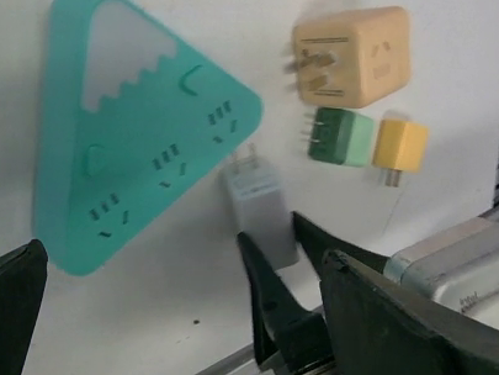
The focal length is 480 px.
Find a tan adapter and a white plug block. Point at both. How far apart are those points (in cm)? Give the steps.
Tan adapter: pixel (352, 54), depth ≈ 30.3 cm
White plug block: pixel (261, 215), depth ≈ 30.6 cm
Gap in the image plane ≈ 11.6 cm
Depth gap = 30.6 - 30.3 = 0.3 cm
Straight-line distance = √(gap in the image plane² + depth gap²) = √(11.6² + 0.3²) = 11.6 cm
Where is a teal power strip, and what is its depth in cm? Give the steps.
Pixel: (142, 114)
Edge pixels: (46, 56), (174, 200)
Apparent span = √((174 - 46)² + (200 - 56)²) = 193 px
Actual span ≈ 9.8 cm
Distance = focal length · actual span / apparent span = 480 · 9.8 / 193 = 24.4 cm
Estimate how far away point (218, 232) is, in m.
0.334
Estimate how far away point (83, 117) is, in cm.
21.2
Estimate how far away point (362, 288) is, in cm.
11.3
